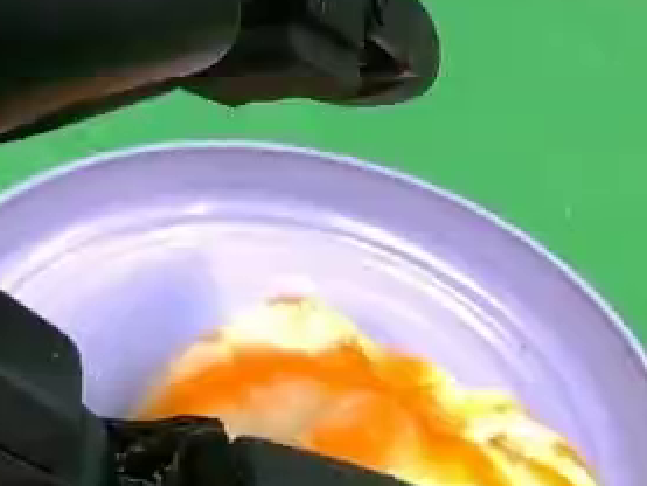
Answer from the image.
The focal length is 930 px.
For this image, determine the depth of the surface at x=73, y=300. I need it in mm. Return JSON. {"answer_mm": 252}
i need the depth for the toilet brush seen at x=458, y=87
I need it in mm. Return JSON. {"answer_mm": null}
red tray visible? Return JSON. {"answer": false}
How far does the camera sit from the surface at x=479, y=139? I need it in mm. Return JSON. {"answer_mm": 385}
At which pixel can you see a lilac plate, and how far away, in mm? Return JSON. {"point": [202, 241], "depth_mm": 283}
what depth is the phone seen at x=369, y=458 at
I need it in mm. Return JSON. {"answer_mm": null}
